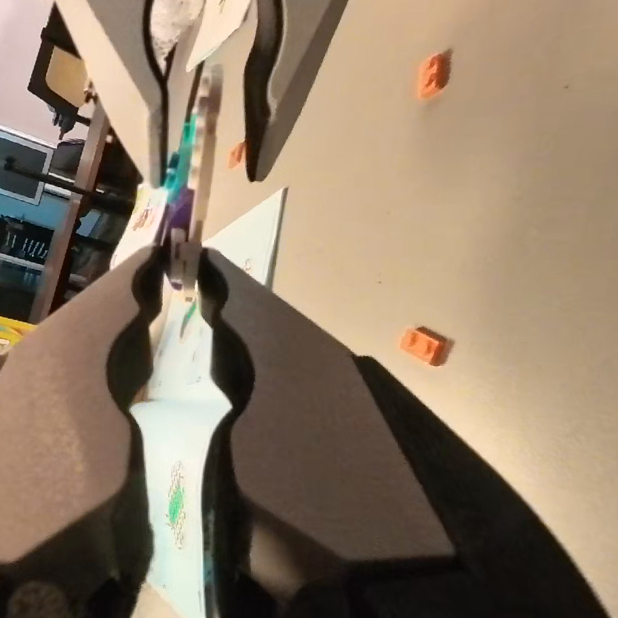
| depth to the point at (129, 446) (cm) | 7.4 |
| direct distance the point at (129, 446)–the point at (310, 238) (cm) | 21.9 |
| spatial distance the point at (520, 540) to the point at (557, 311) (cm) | 10.1 |
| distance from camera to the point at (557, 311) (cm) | 16.4 |
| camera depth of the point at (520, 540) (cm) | 7.4 |
